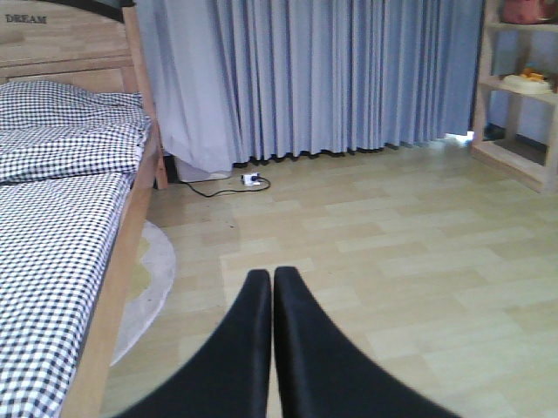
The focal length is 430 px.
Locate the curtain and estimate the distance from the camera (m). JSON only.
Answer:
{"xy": [332, 78], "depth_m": 2.658}

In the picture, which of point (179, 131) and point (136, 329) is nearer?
point (136, 329)

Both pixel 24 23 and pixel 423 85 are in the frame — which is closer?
pixel 24 23

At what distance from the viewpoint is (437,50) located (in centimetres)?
271.7

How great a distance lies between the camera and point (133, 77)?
90.00 inches

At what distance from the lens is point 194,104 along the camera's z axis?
246.2 cm

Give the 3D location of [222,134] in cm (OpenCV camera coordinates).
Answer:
(-27.4, -32.1, 252.5)

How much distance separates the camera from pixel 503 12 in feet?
7.755

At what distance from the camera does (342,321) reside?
1.420 meters

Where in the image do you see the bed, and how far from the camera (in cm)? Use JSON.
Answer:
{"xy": [60, 227], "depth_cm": 112.4}

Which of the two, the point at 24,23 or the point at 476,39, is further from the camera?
the point at 476,39

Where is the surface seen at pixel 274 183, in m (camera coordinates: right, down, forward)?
(0.027, -0.035, 2.518)

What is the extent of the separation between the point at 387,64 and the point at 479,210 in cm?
111.4

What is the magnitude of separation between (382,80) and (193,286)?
5.932 feet

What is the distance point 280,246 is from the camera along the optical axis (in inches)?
73.63

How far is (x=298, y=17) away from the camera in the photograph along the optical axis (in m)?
2.525

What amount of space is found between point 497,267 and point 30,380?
156.4 cm

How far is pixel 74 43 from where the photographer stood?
218.2 cm

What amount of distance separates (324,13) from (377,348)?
77.28 inches
